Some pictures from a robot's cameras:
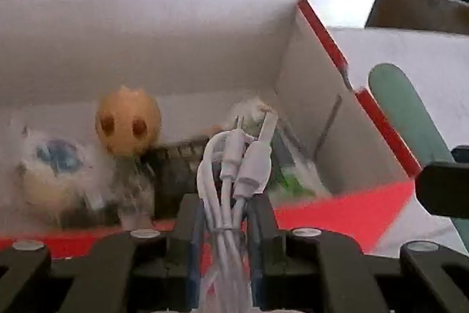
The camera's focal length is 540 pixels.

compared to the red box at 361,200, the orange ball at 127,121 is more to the left in this shot.
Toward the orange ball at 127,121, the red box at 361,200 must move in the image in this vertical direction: up.
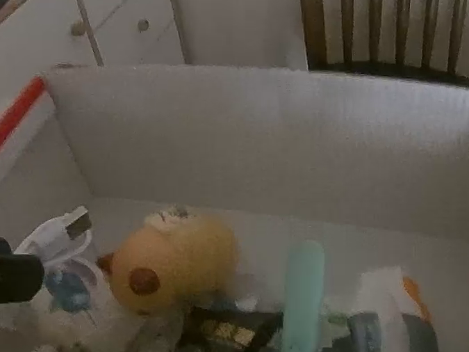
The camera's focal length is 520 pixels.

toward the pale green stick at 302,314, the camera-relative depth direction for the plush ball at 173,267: closer
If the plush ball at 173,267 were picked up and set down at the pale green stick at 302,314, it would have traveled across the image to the right.
